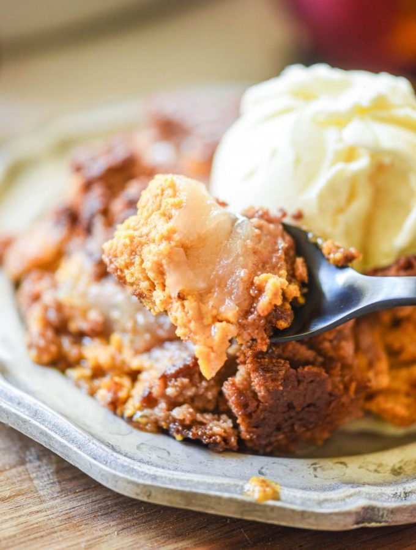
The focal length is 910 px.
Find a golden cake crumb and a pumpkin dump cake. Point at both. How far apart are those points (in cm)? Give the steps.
Golden cake crumb: pixel (262, 489), depth ≈ 21.6 cm
Pumpkin dump cake: pixel (207, 268), depth ≈ 22.8 cm
Difference in the image plane ≈ 5.4 cm
Depth difference = 22.8 − 21.6 = 1.2 cm
Straight-line distance = √(difference in the image plane² + depth difference²) = √(5.4² + 1.2²) = 5.5 cm
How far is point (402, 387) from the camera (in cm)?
26.4
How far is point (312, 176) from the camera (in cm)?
26.6
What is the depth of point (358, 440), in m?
0.259
